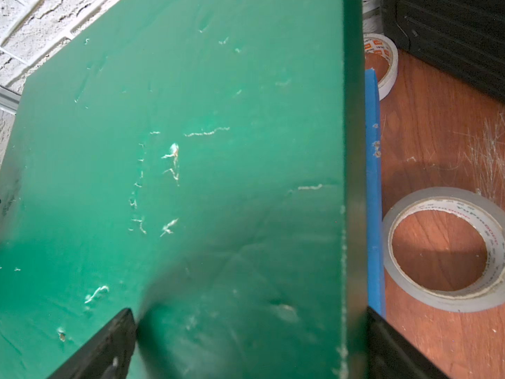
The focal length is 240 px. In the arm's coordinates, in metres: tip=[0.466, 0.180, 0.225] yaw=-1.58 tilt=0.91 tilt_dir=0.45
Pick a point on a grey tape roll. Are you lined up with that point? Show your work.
Grey tape roll: at (452, 250)
Spot straight below the gripper: (250, 322)
Offset right in the picture ≈ 0.109 m
Offset up in the picture ≈ 0.040 m
Picture right, in the arm's axes = (cos(yaw), sin(yaw)) = (cos(-1.58), sin(-1.58)) = (-0.009, -1.000)
Picture up, in the arm's axes = (-sin(yaw), cos(yaw)) = (1.000, -0.009)
Move = offset right · picture right + offset up · picture up = 0.109 · (-0.009, -1.000) + 0.040 · (1.000, -0.009) = (0.039, -0.109) m
Goal = tip + move = (0.466, 0.180) + (0.039, -0.109) = (0.505, 0.071) m
Distance to move = √(0.039² + (-0.109)²) = 0.116 m
Lined up (within 0.02 m)? 0.116 ≥ 0.02, so no
